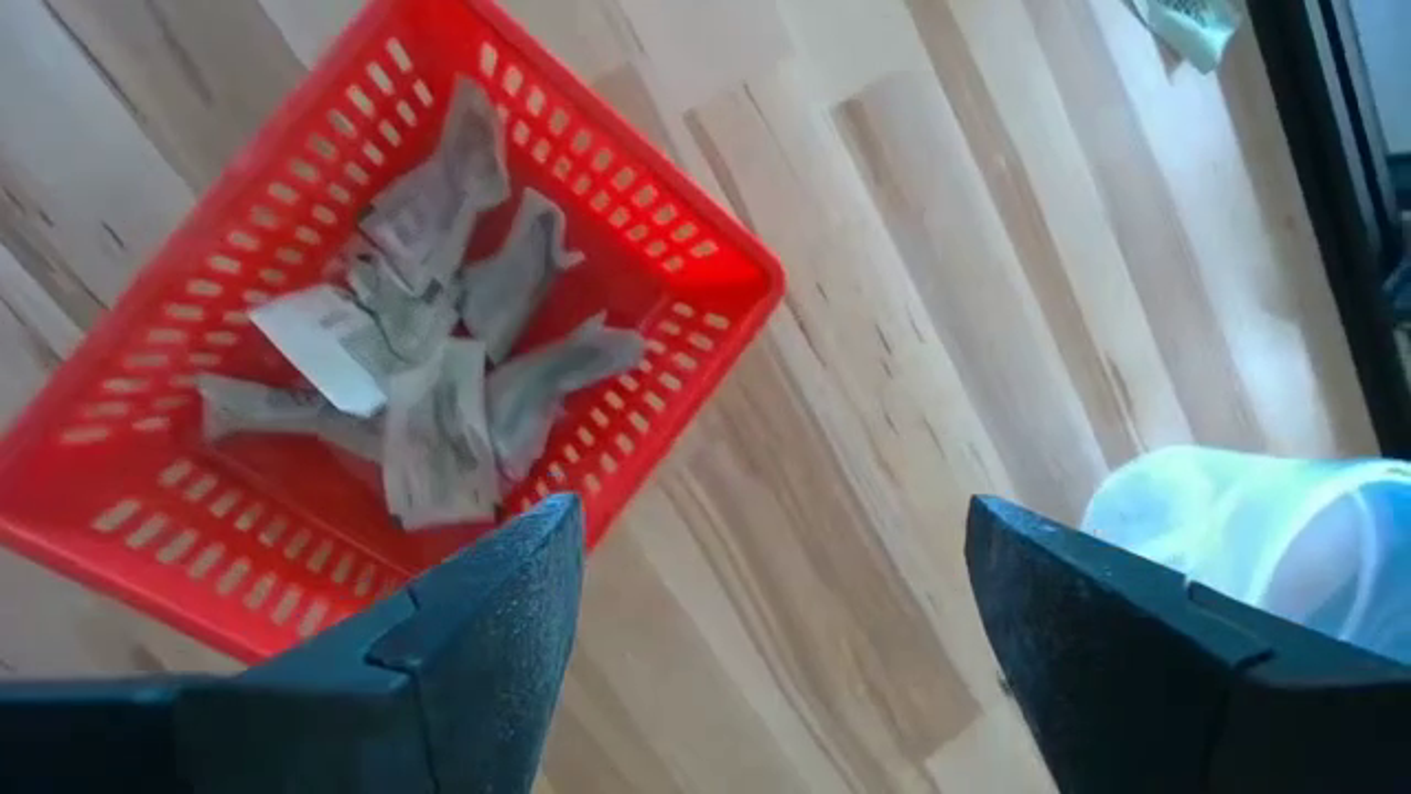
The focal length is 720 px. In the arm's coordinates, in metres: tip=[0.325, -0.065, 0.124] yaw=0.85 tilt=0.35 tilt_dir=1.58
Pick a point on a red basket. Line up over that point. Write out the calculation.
Red basket: pixel (243, 539)
Where the gripper would land: (679, 431)
Gap right in the picture: about -0.112 m
Gap up in the picture: about -0.029 m
Picture right, in the arm's axes = (cos(yaw), sin(yaw)) = (cos(0.85), sin(0.85)) = (0.660, 0.751)
Picture up, in the arm's axes = (-sin(yaw), cos(yaw)) = (-0.751, 0.660)
Move = gap right * picture right + gap up * picture up = -0.112 * (0.660, 0.751) + (-0.029) * (-0.751, 0.660) = (-0.052, -0.103) m
Target = tip + move = (0.325, -0.065) + (-0.052, -0.103) = (0.273, -0.168) m
Distance to move = sqrt((-0.052)^2 + (-0.103)^2) = 0.115 m
Lined up before the move (within 0.02 m)? 0.115 >= 0.02, so no
